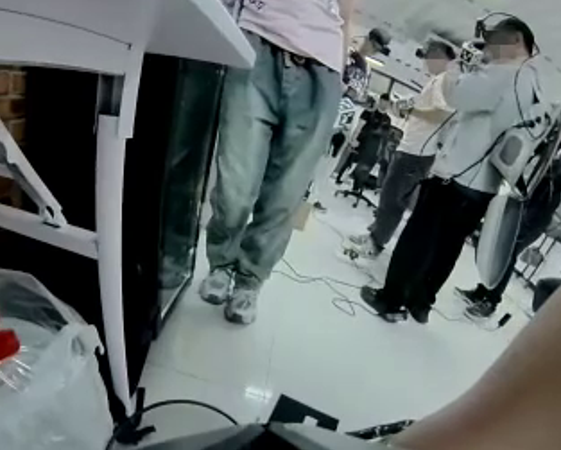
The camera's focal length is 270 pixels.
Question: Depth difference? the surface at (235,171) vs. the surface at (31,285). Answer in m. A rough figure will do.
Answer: Depth difference is 0.49 meters.

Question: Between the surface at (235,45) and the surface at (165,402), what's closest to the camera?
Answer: The surface at (235,45), I think.

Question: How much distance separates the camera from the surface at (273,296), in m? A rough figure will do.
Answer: Maybe 1.17 meters.

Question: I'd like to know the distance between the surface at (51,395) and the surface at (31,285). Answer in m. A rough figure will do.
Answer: ~0.14 meters

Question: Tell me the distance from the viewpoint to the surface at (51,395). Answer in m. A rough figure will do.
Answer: Estimated at 0.16 meters.

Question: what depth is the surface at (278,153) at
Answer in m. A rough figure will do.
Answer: Depth: 0.77 meters.

